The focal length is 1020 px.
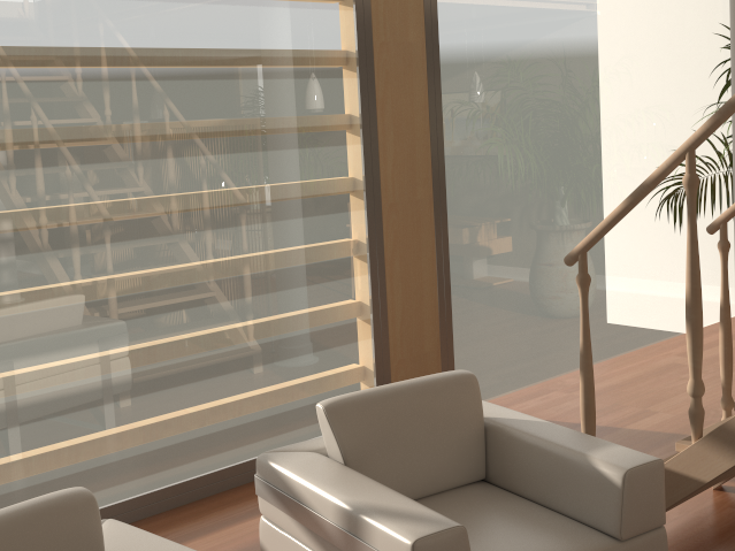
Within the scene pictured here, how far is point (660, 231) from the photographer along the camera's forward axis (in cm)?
674

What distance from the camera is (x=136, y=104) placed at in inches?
163

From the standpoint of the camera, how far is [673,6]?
665 cm

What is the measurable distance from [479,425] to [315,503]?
0.70 metres

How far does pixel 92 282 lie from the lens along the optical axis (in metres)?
4.09

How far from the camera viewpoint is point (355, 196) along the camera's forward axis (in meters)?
4.94

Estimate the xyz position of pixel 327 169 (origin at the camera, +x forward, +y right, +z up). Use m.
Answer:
(4.81, -0.19, 0.50)

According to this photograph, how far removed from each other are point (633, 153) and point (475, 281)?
165 cm

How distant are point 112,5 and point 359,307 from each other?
6.04 ft

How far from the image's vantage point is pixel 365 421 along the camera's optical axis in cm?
317

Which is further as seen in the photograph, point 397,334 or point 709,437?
point 397,334

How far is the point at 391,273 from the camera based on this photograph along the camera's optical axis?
16.8 ft

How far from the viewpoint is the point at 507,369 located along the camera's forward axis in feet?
19.0

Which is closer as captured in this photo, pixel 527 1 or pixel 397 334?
pixel 397 334

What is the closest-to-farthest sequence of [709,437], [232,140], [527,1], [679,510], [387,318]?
[709,437], [679,510], [232,140], [387,318], [527,1]

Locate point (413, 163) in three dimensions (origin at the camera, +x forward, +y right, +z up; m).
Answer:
(5.17, 0.23, 0.57)

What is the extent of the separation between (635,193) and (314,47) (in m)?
2.04

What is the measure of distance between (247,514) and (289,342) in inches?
32.5

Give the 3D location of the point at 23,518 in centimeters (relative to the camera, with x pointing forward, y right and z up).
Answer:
(242, -78, -55)

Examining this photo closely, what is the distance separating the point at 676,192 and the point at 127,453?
12.8ft

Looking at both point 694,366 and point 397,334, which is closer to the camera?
point 694,366

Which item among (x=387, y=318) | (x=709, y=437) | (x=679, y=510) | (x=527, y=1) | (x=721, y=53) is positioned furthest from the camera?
(x=721, y=53)

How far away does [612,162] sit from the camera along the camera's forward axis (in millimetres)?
6319
